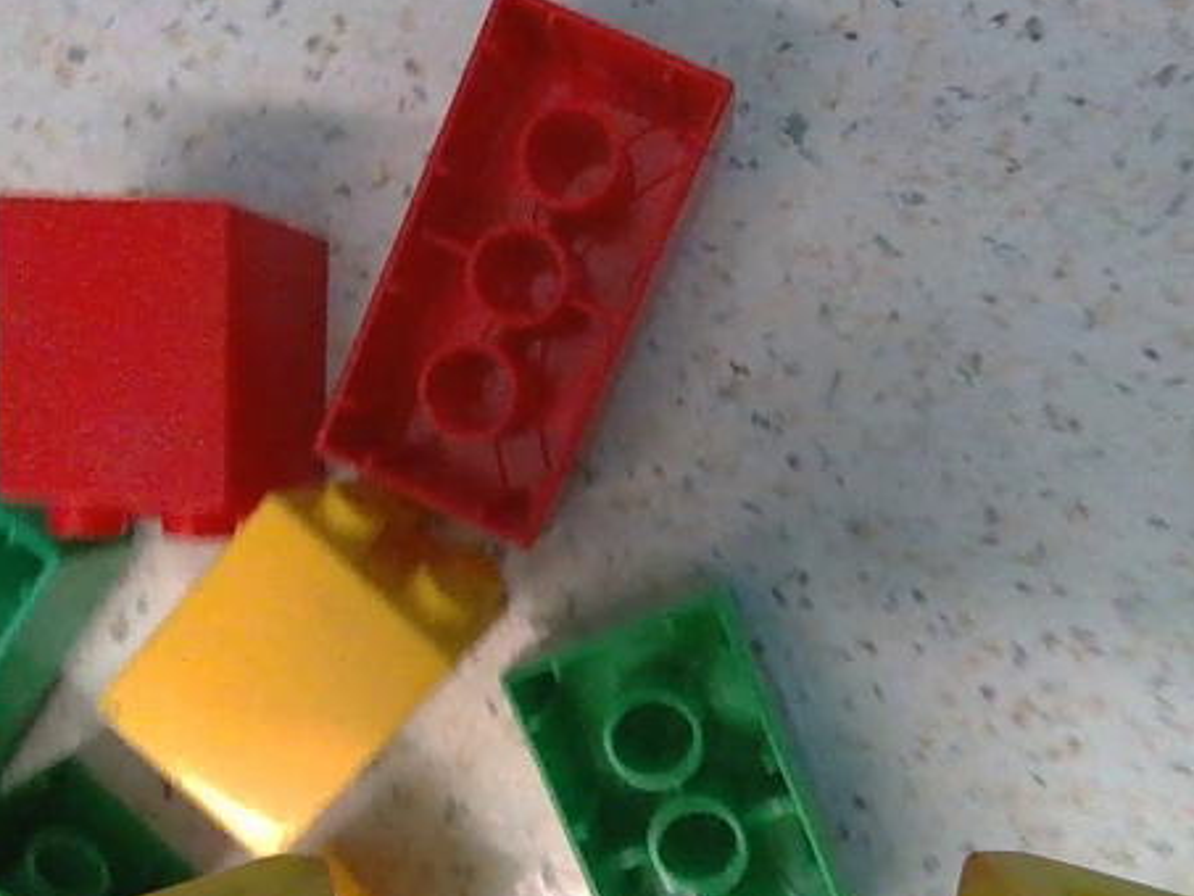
<question>Answer false or true: the red block located at [154, 357] is to the left of the dark green lego located at [697, 834]. Format: JSON</question>
<answer>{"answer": "true"}</answer>
<question>Is a rightward move in the image the correct choice for getting from the dark green lego located at [697, 834] to the yellow lego located at [296, 657]? Format: JSON</question>
<answer>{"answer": "no"}</answer>
<question>Which way, right or left in the camera view, would the yellow lego located at [296, 657] need to slide to close the horizontal gap with the red lego located at [525, 264]? Format: JSON</question>
<answer>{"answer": "right"}</answer>
